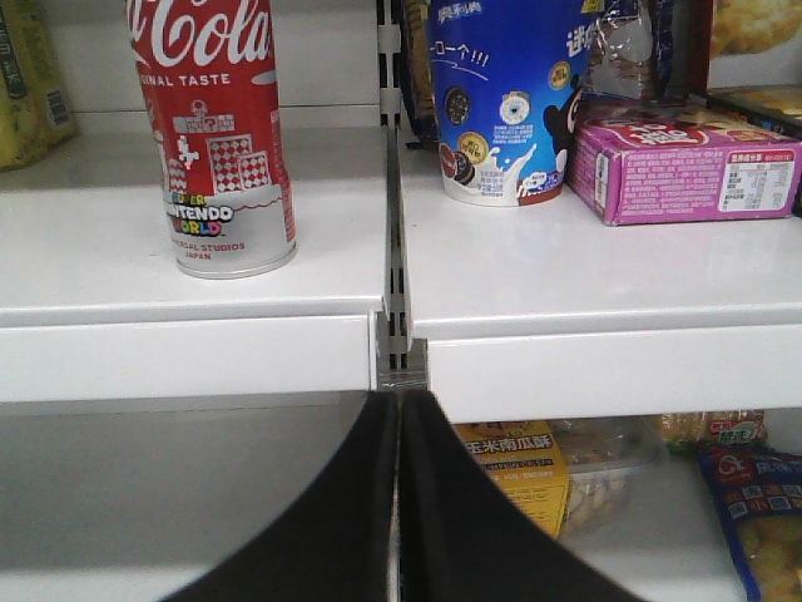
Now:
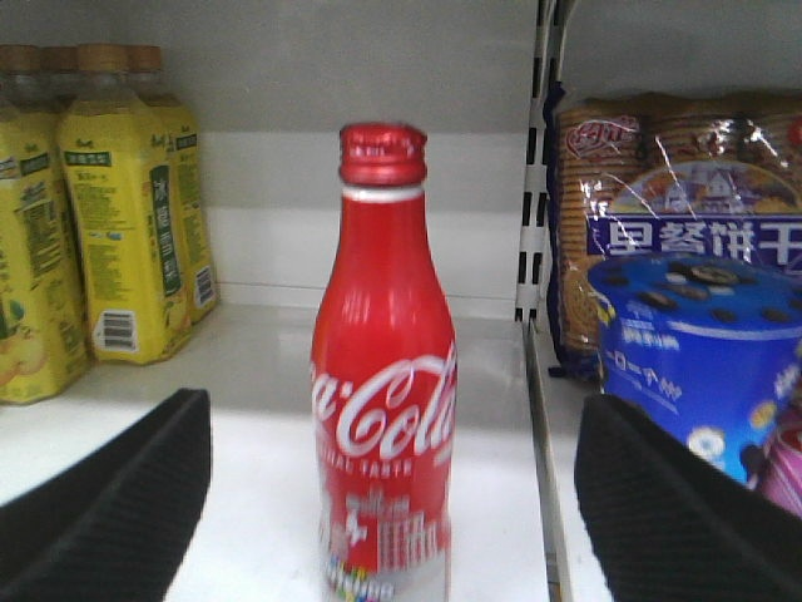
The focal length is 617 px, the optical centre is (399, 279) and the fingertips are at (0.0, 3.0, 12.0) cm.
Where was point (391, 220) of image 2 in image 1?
out of view
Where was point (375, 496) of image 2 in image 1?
[199, 111]
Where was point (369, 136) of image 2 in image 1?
out of view
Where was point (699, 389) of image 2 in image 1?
[503, 50]
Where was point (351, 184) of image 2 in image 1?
out of view
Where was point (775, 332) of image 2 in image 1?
out of view
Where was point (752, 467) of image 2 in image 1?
[558, 136]
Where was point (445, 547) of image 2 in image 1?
[281, 184]
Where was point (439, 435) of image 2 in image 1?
[253, 51]
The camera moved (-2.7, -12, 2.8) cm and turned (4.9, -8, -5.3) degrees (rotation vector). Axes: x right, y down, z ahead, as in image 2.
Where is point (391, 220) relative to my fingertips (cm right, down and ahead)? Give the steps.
In image 1: out of view, so can't triangulate
Depth by eye ~ 19.4 cm
Right of the camera = (x - centre x) * depth / focal length = (391 - 399) * 19.4 / 617 = -0.3 cm
Down from the camera = (y - centre y) * depth / focal length = (220 - 279) * 19.4 / 617 = -1.9 cm
From the fingertips = (right, down, depth) - fingertips = (-0.3, -1.9, 19.4) - (0.0, 3.0, 12.0) = (-0.3, -4.9, 7.4) cm
Between the fingers? no
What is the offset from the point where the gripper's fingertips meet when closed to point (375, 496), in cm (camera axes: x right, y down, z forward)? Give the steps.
In image 1: (199, 111)
Lens distortion: small
Corrected for the turn = (199, 111) rotated by (-4.9, 8, 5.3) degrees = (306, 158)
Disparity in y = 158 - 496 = -338 px
Pixels from centre = 158 - 279 = -121 px
Depth = (focal length * move down - pixels from centre * move ahead) / disparity = (617 * (-12) - (-121) * 2.8) / (-338) = (-7404 - (-338.8)) / (-338) = -7065.2 / (-338) = 20.9 cm
Right of the camera = (x - centre x) * depth / focal length = (375 - 399) * 20.9 / 617 = -0.8 cm
Down from the camera = (y - centre y) * depth / focal length = (496 - 279) * 20.9 / 617 = 7.4 cm
From the fingertips = (right, down, depth) - fingertips = (-0.8, 7.4, 20.9) - (0.0, 3.0, 12.0) = (-0.8, 4.4, 8.9) cm
Between the fingers? no
